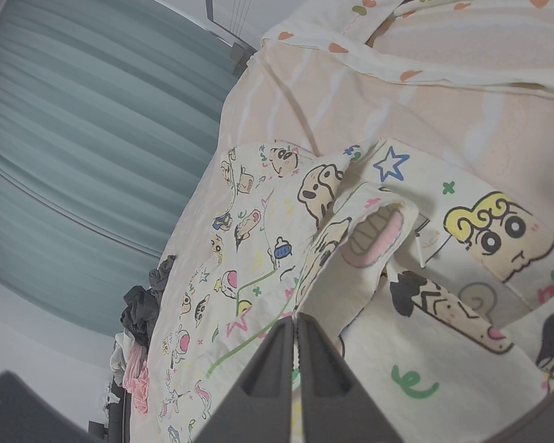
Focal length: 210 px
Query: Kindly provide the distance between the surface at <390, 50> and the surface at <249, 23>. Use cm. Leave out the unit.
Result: 81
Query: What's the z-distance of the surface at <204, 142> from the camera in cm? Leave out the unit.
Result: 141
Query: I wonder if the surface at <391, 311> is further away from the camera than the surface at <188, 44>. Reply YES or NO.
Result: NO
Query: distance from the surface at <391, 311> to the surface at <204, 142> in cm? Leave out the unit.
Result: 157
